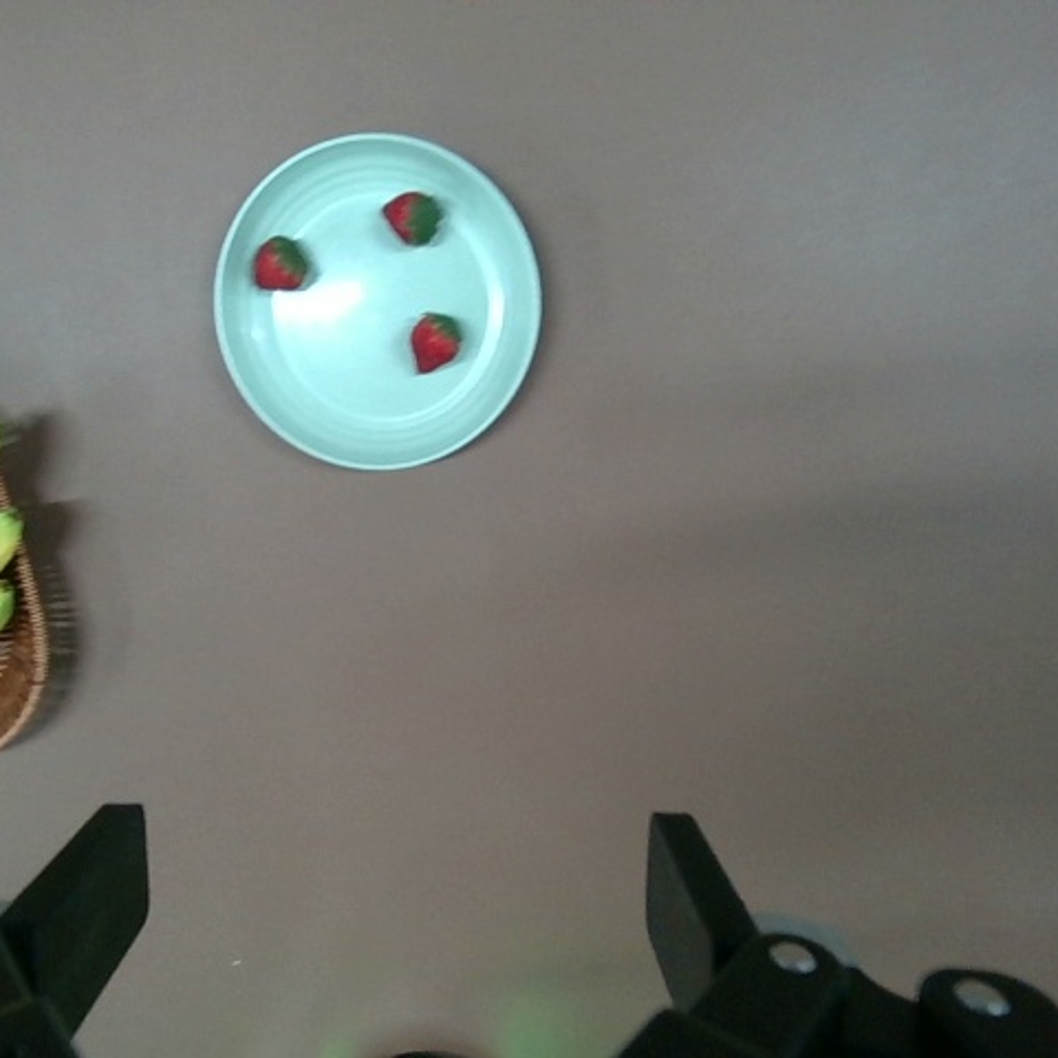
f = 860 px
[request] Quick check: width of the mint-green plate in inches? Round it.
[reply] 8 inches
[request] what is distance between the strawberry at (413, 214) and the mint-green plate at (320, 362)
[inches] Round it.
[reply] 4 inches
